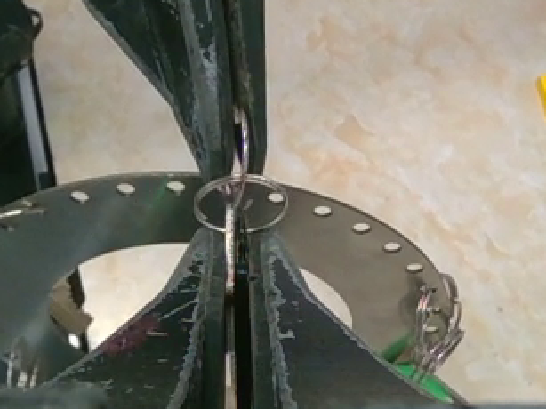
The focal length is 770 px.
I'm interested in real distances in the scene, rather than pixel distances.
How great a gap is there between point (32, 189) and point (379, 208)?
0.872ft

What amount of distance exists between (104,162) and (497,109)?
339 mm

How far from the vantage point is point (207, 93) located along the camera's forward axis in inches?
6.02

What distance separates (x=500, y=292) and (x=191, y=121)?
0.448m

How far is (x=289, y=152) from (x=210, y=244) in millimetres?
500

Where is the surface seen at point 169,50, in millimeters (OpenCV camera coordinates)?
(-24, -37, 180)

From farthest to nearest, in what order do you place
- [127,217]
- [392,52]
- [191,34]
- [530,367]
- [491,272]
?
[392,52]
[491,272]
[530,367]
[127,217]
[191,34]

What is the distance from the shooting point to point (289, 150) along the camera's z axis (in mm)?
629

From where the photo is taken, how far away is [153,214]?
17.2cm

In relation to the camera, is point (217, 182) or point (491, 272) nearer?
point (217, 182)

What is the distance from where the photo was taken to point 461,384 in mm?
527

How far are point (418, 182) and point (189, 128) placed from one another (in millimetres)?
469

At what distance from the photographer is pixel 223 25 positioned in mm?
151

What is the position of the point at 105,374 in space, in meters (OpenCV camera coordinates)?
(-0.017, 0.017, 0.081)

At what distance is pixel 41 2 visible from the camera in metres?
0.709

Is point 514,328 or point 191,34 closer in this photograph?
point 191,34

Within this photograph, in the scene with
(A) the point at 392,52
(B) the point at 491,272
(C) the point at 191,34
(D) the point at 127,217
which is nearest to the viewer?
(C) the point at 191,34

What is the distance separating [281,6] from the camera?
2.384ft

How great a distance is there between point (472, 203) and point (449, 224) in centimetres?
3.0

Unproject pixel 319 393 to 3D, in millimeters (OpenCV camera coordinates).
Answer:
(4, 18, 76)

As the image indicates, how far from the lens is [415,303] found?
0.683 feet

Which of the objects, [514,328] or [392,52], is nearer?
[514,328]

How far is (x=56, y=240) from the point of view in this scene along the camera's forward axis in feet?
0.584
